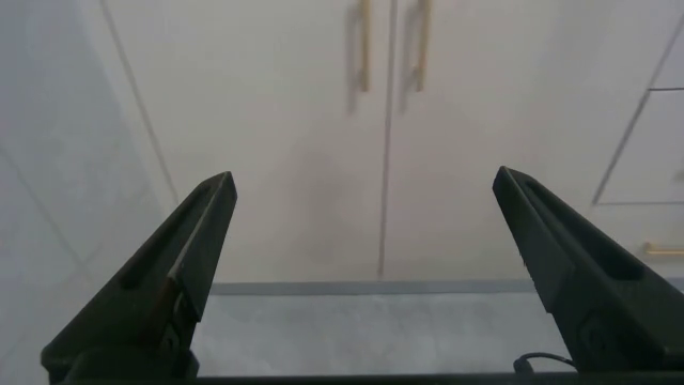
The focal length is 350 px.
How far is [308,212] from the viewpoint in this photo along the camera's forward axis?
0.618m

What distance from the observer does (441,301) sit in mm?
772

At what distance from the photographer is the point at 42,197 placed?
1.284 ft

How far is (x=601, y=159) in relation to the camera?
22.12 inches

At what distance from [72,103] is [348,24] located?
0.359 meters

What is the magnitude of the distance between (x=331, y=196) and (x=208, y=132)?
0.220 metres

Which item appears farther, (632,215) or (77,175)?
(632,215)

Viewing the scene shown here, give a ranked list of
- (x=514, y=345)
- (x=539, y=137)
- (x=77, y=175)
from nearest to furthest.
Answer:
(x=77, y=175) → (x=539, y=137) → (x=514, y=345)

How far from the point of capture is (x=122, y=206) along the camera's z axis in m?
0.513

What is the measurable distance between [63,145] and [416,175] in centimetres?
48.8

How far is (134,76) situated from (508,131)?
21.56 inches

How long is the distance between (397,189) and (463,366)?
0.393 m

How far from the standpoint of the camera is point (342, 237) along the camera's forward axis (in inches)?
25.88

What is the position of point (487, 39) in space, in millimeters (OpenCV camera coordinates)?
(190, -203, 451)

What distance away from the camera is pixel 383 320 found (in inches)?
29.42

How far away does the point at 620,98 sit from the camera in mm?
502

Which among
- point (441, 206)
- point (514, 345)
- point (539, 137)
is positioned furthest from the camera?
point (514, 345)

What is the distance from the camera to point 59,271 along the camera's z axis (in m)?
0.414

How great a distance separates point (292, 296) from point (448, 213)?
0.398m

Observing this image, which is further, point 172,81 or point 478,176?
point 478,176

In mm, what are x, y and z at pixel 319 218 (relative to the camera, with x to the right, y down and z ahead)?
(-41, 42, 627)

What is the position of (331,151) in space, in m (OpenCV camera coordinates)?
(-0.015, -0.069, 0.548)

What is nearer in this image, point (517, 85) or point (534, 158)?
point (517, 85)
